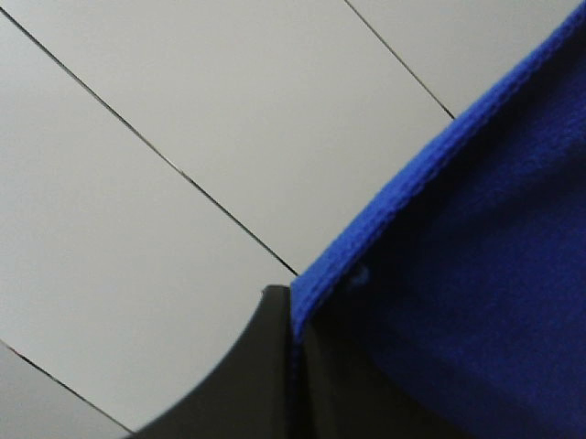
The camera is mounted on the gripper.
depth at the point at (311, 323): 10 cm
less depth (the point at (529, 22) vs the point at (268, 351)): The point at (268, 351)
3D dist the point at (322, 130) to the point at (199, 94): 21 cm
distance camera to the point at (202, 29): 70 cm
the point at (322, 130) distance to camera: 77 cm
